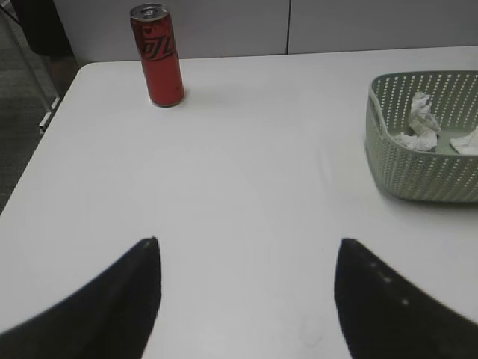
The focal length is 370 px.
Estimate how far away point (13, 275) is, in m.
0.380
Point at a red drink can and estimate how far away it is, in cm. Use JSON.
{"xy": [158, 54], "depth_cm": 51.2}
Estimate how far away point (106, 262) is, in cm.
39.1
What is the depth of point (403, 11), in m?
0.660
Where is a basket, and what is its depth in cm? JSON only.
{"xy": [418, 176], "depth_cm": 38.9}
